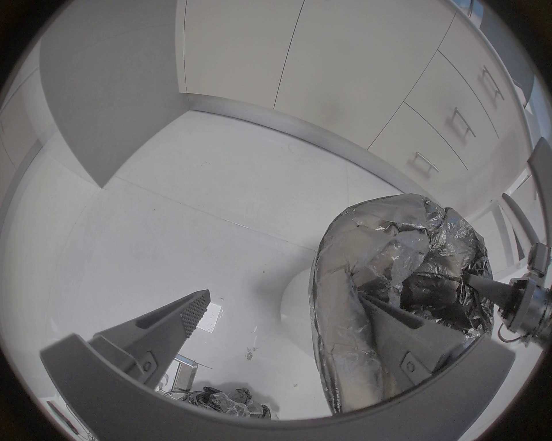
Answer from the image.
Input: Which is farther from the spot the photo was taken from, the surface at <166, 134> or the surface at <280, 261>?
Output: The more distant is the surface at <166, 134>.
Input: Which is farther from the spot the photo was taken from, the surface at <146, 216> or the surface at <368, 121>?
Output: The more distant is the surface at <368, 121>.
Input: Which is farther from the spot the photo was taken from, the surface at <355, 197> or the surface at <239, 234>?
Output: The more distant is the surface at <355, 197>.
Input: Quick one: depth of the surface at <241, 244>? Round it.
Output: About 33 centimetres from the camera.
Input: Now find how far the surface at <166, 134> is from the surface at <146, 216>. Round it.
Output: I'd say 37 centimetres.
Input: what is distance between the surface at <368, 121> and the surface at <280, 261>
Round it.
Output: Roughly 53 centimetres.
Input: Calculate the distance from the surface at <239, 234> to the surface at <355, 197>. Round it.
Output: Estimated: 42 centimetres.
